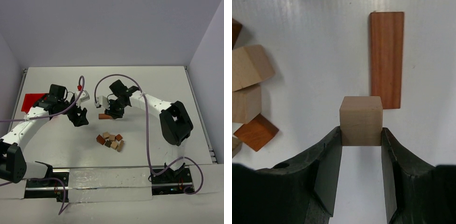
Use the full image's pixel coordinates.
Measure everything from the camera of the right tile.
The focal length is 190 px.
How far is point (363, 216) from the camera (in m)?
0.264
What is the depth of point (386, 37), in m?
0.165
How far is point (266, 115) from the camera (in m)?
0.199
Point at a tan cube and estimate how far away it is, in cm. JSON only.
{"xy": [361, 119], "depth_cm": 13.0}
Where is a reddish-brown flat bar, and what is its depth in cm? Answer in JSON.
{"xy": [387, 58], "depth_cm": 17.2}
